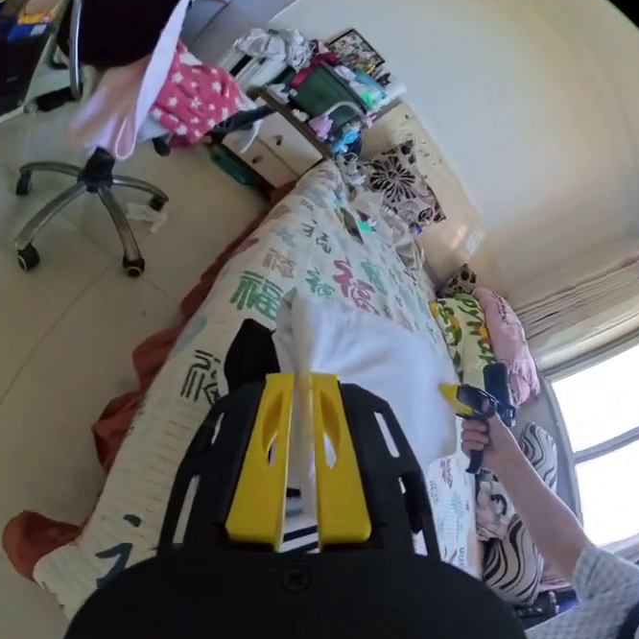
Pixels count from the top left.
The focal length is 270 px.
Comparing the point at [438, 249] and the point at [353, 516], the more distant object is the point at [438, 249].
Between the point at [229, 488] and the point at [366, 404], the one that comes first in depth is the point at [229, 488].
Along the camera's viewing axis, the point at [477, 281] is 2.19 m out.
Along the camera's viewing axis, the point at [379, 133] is 1.66 m out.
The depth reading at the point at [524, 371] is 1.46 m.
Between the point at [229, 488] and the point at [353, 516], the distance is 0.03 m.
